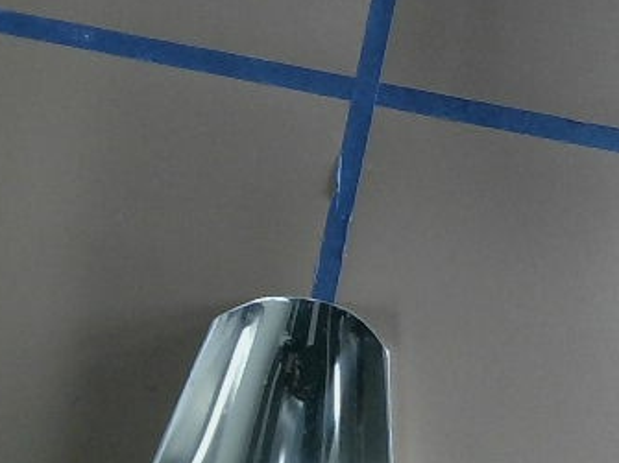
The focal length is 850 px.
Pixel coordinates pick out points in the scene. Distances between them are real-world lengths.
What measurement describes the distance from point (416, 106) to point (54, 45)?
0.502ft

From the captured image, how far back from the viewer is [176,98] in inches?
14.43

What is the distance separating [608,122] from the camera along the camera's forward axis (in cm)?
34.3

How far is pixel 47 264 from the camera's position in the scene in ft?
1.213

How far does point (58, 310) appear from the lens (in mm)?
368

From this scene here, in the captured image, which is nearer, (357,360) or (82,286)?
(357,360)

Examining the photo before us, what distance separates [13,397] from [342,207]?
156mm

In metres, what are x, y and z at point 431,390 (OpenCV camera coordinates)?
(0.050, 0.066, 0.348)

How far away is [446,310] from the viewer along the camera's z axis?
13.71 inches

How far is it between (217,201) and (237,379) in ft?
0.245

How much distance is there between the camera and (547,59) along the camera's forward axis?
34.8 cm

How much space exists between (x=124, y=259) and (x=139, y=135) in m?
0.052

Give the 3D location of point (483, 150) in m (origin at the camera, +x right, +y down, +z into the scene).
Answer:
(0.072, -0.034, 0.349)

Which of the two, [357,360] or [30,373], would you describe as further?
[30,373]

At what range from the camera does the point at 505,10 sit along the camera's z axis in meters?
0.351

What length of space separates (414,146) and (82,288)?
15.0cm

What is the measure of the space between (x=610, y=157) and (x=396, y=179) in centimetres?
8.9

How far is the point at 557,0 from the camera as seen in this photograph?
349 mm

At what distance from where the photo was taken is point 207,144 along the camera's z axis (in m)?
0.364

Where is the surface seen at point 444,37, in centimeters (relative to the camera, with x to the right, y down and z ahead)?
(5.6, -8.1, 35.4)
